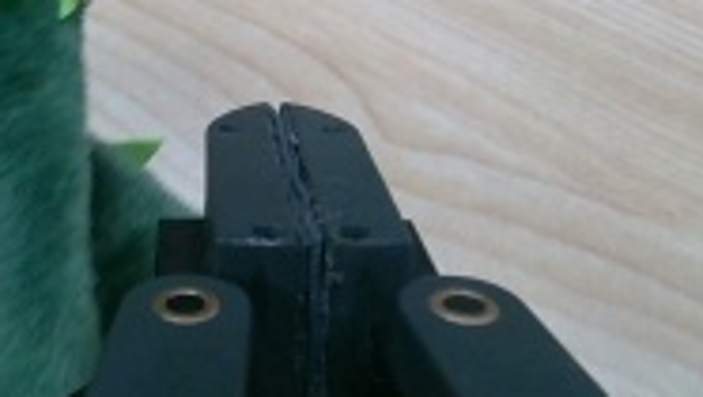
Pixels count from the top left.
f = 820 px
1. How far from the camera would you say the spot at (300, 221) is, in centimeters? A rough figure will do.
approx. 8 cm
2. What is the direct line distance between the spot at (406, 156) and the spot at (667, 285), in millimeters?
approx. 63 mm
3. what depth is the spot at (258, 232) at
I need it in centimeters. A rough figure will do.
approx. 8 cm
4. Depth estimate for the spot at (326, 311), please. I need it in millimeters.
approx. 81 mm
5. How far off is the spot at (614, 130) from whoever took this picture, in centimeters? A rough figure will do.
approx. 21 cm
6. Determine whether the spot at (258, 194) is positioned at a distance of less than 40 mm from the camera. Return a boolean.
false
